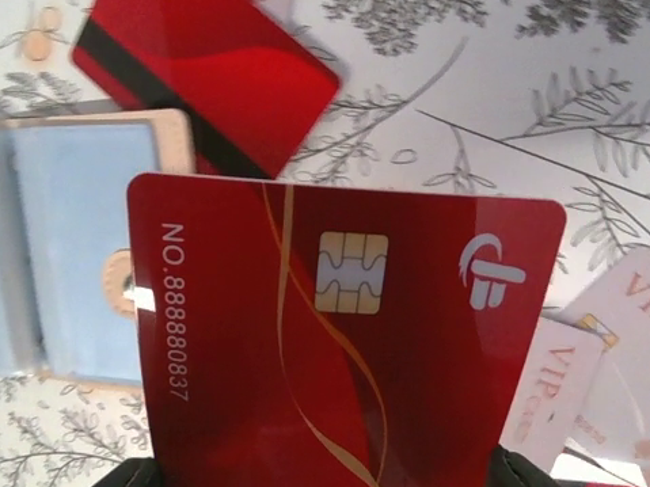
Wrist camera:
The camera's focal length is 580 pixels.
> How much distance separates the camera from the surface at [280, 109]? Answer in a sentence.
From the look of it, the surface at [280, 109] is 7 inches from the camera.
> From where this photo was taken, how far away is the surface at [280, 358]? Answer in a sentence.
The surface at [280, 358] sits 3 inches from the camera.
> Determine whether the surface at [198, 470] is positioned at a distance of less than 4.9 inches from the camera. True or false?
true
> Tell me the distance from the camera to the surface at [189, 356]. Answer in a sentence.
From the lens, the surface at [189, 356] is about 3 inches away.
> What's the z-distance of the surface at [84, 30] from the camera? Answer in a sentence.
From the lens, the surface at [84, 30] is about 8 inches away.
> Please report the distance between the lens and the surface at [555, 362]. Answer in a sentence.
The surface at [555, 362] sits 7 inches from the camera.
